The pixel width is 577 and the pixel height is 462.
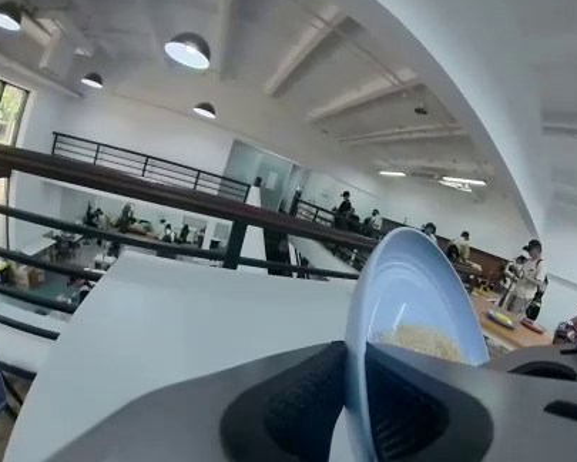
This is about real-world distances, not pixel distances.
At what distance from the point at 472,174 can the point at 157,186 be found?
6078 millimetres

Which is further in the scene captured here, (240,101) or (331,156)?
(331,156)

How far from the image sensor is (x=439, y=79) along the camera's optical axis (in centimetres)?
103.5

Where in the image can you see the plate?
[392, 298]

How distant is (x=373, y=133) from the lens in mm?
5400

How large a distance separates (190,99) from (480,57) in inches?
250.95

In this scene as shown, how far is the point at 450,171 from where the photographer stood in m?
4.573

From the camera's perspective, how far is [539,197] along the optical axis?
217.3cm

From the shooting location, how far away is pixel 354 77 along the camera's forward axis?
3.747m

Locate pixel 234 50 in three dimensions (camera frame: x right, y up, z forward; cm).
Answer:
(-138.7, 390.6, 408.1)

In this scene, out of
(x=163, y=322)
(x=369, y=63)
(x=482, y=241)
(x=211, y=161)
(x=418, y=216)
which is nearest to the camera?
(x=163, y=322)

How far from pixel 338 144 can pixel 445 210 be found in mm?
3994

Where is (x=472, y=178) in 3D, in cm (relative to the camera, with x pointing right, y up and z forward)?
(444.6, 137.5, 401.9)

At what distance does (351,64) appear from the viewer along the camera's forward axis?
3399mm

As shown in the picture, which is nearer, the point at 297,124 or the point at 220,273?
the point at 220,273

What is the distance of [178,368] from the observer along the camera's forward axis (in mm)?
349

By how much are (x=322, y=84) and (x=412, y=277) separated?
5.553 metres

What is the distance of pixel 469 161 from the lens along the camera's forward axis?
4037 millimetres
